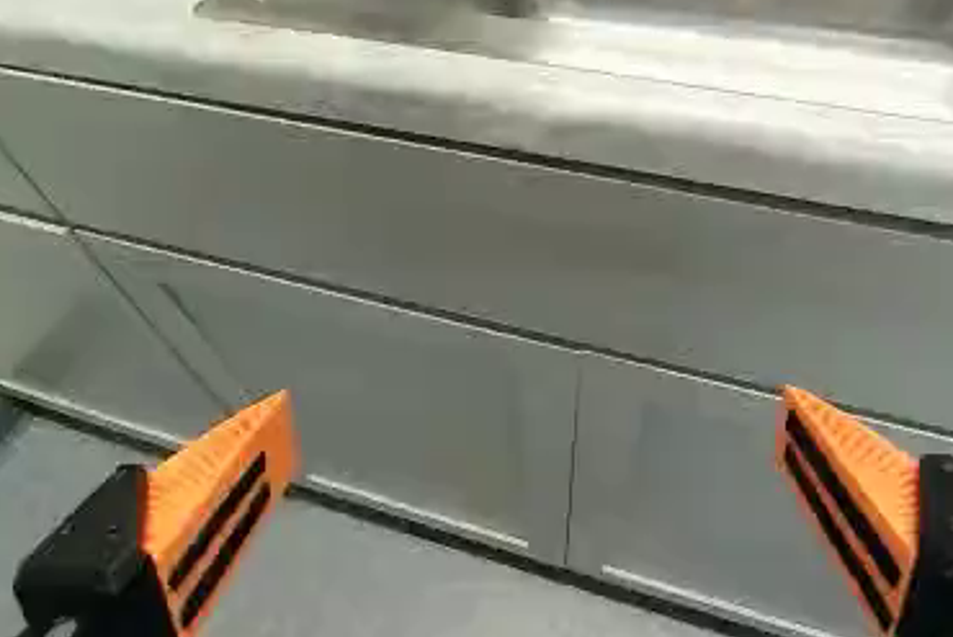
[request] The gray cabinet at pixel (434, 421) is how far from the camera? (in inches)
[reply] 24.7 in
